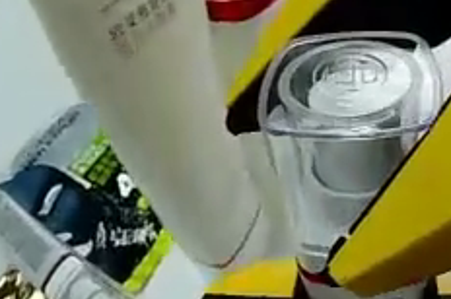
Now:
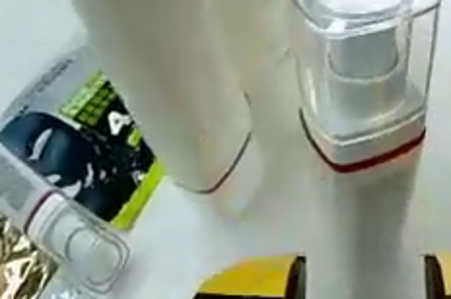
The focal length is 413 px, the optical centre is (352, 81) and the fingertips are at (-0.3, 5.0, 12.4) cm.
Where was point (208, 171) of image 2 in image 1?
[219, 251]
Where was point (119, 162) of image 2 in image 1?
[129, 223]
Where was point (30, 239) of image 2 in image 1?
[45, 296]
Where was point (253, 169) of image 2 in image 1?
[260, 238]
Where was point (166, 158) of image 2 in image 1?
[177, 233]
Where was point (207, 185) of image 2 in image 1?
[217, 261]
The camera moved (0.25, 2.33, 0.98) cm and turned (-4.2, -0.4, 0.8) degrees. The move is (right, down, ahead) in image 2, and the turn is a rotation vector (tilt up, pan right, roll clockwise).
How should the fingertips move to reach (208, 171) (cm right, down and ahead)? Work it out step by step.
Same point in image 1: (219, 251)
Lens distortion: too large to triangulate
Estimated depth ≈ 13.9 cm
Right of the camera ≈ -5.1 cm
Down from the camera ≈ 3.2 cm
From the fingertips = (right, down, depth) - fingertips = (-5.1, 3.2, 13.9) - (-0.3, 5.0, 12.4) = (-4.8, -1.8, 1.5) cm
Between the fingers? no
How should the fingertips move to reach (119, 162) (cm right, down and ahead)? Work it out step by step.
Same point in image 1: (129, 223)
Lens distortion: too large to triangulate
Estimated depth ≈ 18.9 cm
Right of the camera ≈ -12.3 cm
Down from the camera ≈ 4.2 cm
From the fingertips = (right, down, depth) - fingertips = (-12.3, 4.2, 18.9) - (-0.3, 5.0, 12.4) = (-12.0, -0.8, 6.5) cm
Between the fingers? no
